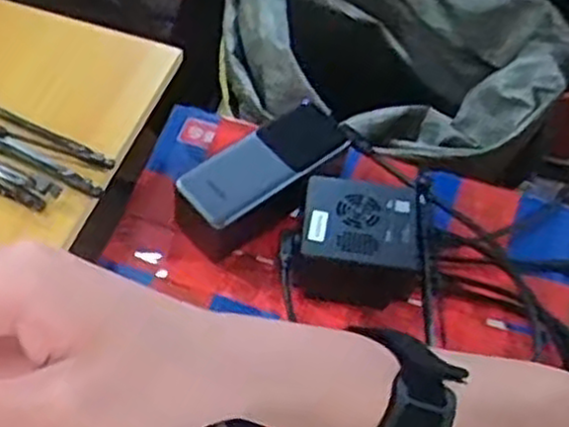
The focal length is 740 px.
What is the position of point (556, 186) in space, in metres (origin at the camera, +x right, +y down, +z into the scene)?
(0.246, -0.020, 0.749)

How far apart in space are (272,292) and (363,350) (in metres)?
0.24

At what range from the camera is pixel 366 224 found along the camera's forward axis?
527 millimetres

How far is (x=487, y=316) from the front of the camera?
1.779 feet

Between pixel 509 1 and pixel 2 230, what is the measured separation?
563 millimetres

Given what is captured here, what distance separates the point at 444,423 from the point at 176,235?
29.8 centimetres

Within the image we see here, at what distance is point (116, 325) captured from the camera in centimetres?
21.3

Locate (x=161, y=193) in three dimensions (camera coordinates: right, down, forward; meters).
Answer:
(-0.095, -0.015, 0.571)

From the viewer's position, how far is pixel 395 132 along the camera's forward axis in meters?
0.71

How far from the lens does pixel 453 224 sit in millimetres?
555

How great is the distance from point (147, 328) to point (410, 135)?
52.7 cm

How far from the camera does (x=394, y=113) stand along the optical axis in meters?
0.72

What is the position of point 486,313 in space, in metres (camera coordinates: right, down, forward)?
(0.138, 0.072, 0.543)

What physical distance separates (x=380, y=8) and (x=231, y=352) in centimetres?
69.0

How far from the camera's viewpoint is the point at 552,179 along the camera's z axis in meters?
0.75

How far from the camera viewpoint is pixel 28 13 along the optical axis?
1.952 feet

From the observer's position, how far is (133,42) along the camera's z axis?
1.959 ft
